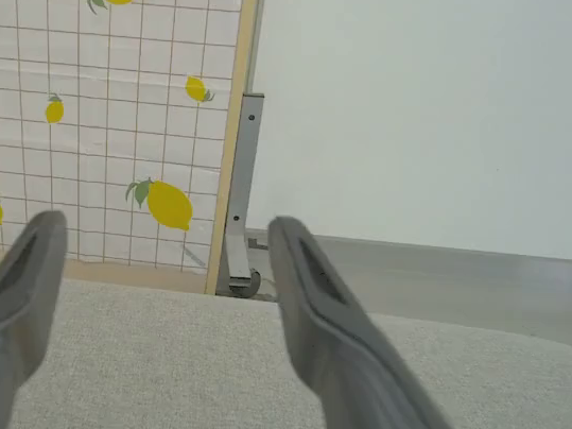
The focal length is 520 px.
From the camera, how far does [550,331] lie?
4.439 ft

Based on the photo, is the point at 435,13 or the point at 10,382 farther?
the point at 435,13

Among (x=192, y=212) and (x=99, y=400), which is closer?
(x=99, y=400)

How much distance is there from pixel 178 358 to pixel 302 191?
786 millimetres

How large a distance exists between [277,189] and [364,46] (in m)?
0.320

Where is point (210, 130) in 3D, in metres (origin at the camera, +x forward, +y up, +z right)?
(0.852, 0.137, -0.119)

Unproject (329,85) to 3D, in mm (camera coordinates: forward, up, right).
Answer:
(1026, 242, 80)

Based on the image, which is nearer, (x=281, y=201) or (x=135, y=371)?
(x=135, y=371)

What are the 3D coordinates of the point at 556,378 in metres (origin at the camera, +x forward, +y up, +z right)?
(0.437, -0.116, 0.188)

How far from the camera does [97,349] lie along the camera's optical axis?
0.342 m

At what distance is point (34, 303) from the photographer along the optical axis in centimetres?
8.3

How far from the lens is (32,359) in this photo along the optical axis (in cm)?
8.4

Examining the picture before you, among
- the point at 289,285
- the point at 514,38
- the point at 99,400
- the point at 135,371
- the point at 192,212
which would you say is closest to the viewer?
the point at 289,285

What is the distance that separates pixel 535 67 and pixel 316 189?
1.439 feet

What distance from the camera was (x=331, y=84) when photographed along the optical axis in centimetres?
102.6

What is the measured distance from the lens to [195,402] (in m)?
0.320

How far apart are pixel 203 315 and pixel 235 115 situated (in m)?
0.494

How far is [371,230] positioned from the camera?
117.8 cm

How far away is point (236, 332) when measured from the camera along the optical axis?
397 millimetres

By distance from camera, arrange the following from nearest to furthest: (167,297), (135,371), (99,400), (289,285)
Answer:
(289,285) → (99,400) → (135,371) → (167,297)

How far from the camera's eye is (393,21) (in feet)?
3.236

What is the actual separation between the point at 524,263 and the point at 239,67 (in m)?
0.786

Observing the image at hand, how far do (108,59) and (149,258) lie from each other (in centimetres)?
36.8
